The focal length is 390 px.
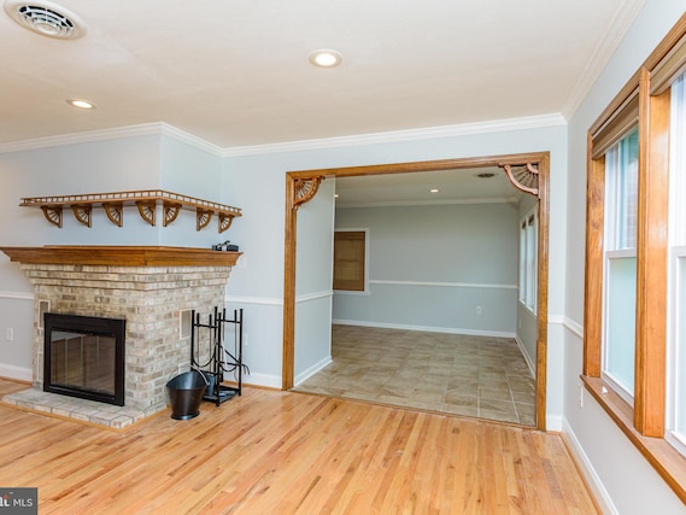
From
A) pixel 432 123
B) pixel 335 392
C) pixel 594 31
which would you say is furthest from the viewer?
pixel 335 392

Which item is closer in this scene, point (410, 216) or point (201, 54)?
point (201, 54)

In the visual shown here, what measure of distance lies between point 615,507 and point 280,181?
3.31 metres

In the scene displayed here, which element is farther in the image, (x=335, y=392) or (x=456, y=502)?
(x=335, y=392)

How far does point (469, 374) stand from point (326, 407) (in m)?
1.92

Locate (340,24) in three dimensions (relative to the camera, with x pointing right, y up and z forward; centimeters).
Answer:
(-1, 110, 184)

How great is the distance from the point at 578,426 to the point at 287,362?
240 centimetres

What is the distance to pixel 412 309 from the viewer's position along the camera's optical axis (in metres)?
7.14

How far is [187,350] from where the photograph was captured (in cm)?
346

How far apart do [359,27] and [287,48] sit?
1.38 ft

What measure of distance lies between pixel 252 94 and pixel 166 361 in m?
2.23

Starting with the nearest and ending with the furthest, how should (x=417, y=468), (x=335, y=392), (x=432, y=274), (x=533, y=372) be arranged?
1. (x=417, y=468)
2. (x=335, y=392)
3. (x=533, y=372)
4. (x=432, y=274)

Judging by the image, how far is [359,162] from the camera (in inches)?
138

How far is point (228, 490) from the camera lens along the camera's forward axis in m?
2.12

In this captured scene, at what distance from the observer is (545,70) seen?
2.27 metres

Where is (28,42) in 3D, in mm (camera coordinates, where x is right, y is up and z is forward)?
(-1637, 1116, 2005)

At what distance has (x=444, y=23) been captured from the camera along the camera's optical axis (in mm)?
1822

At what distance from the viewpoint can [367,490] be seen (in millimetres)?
2151

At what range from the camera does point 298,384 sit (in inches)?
156

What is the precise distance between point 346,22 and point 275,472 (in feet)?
8.13

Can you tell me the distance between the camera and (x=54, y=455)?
243cm

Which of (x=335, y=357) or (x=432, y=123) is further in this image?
(x=335, y=357)

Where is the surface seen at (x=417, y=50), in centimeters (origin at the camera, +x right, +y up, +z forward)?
(39, 110, 206)
